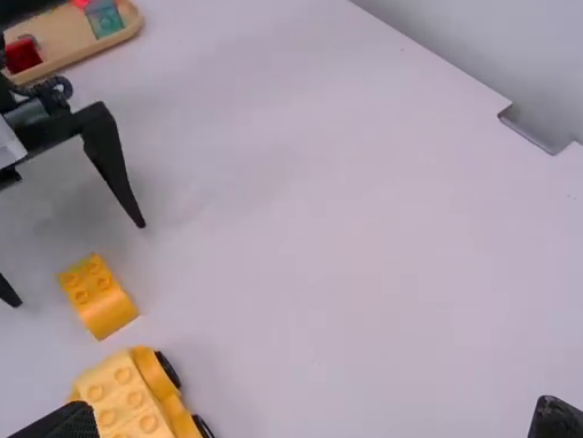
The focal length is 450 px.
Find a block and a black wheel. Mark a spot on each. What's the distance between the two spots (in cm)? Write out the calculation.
Block: at (105, 309), depth ≈ 29.7 cm
Black wheel: at (207, 435), depth ≈ 25.5 cm
Difference in the image plane ≈ 10.2 cm
Depth difference = 29.7 - 25.5 = 4.2 cm
Total distance = √(difference in the image plane² + depth difference²) = √(10.2² + 4.2²) = 11.0 cm
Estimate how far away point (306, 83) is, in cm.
43.9
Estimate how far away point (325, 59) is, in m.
0.458
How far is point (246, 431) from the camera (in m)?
0.273
